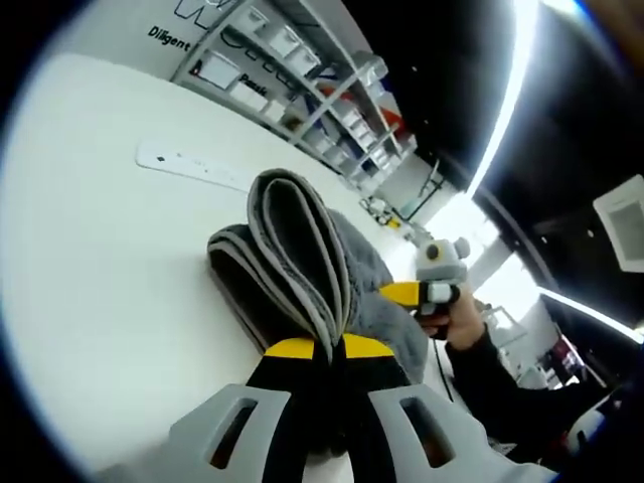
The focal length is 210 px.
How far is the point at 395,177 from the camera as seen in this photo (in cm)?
561.1

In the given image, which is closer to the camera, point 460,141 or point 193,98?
point 193,98

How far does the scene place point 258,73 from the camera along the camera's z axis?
1.828 m

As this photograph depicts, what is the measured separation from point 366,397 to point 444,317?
0.277 m

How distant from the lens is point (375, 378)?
0.066 metres

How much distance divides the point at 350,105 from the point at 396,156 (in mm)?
2397

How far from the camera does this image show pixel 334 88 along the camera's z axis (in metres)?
2.515

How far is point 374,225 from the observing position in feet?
2.997

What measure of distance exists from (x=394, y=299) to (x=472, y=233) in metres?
6.108

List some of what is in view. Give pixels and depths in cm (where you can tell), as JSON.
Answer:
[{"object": "thin white strip", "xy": [196, 166], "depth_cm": 22.6}, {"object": "grey towel", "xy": [301, 262], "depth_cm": 10.8}, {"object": "white table", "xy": [111, 252]}]

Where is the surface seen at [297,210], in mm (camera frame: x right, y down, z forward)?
(-15, -16, 112)

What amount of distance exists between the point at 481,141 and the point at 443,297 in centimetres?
391.0

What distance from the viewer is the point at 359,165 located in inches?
139.67

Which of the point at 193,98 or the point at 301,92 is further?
the point at 301,92

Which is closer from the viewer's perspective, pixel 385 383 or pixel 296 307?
pixel 385 383

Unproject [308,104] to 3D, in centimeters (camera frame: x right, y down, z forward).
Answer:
(-24.6, -197.7, 261.5)

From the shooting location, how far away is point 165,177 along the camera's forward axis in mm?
168

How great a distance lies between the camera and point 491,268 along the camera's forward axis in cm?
453.8
